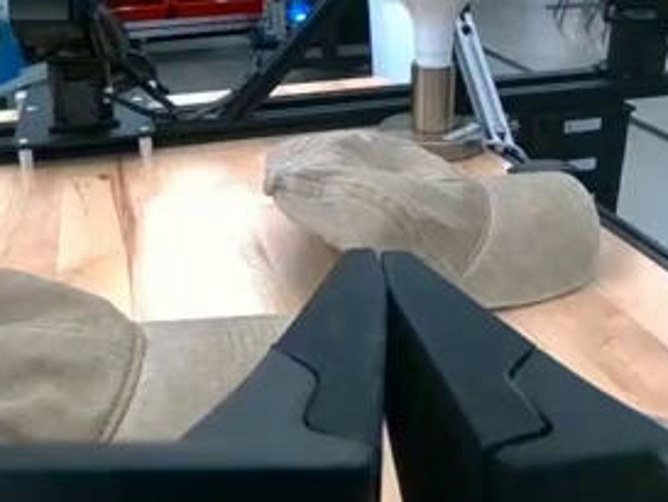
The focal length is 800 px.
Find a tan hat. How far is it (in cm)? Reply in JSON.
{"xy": [505, 231], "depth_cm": 48.3}
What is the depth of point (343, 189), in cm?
47.0
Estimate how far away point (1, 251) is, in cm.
56.4
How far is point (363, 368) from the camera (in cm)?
7.1
